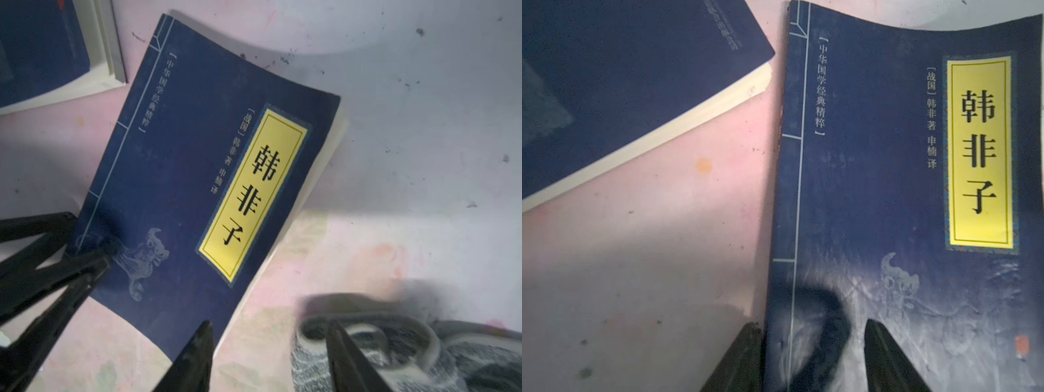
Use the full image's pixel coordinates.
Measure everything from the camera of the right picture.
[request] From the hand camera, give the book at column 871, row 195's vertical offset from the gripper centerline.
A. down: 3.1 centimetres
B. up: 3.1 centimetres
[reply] B
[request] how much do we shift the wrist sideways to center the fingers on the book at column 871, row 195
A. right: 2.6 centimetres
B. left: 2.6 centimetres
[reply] A
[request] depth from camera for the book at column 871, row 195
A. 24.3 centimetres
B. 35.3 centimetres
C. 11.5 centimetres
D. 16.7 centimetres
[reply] C
